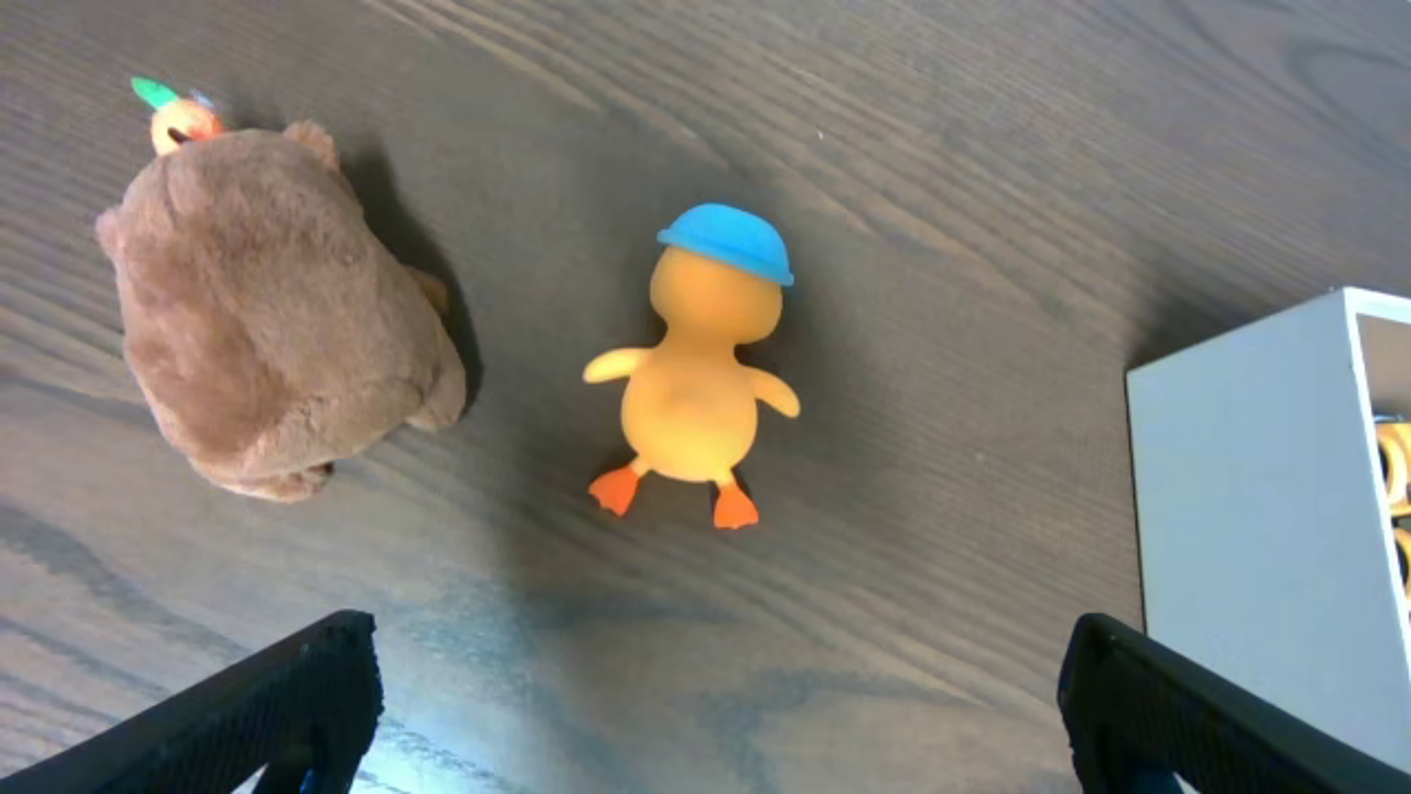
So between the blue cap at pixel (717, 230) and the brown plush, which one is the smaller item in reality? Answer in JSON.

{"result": "blue cap"}

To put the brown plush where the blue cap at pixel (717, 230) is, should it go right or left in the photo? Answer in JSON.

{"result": "right"}

